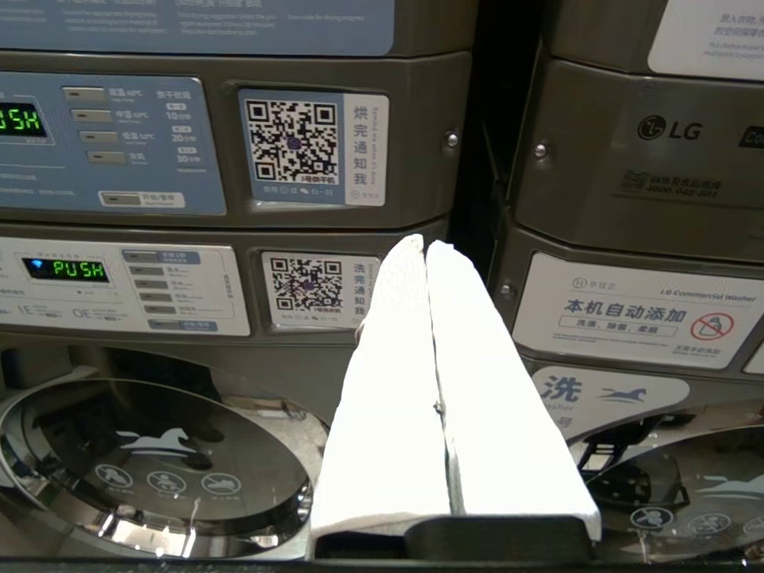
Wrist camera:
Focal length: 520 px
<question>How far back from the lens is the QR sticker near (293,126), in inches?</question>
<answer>13.9 in</answer>
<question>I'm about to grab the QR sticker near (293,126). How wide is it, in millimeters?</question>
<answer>62 mm</answer>
